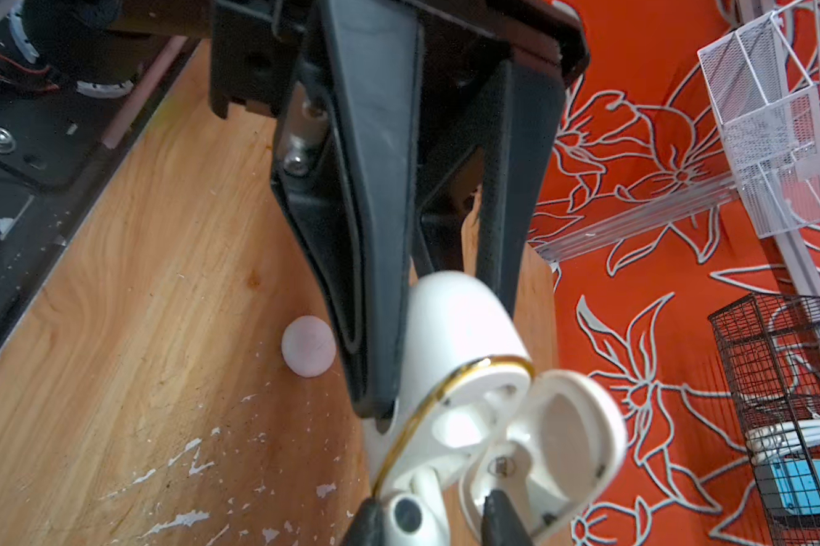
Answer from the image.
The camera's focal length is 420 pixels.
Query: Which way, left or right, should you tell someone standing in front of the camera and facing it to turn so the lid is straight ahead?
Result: left
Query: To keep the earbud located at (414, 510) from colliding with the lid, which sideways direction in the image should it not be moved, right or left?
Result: right
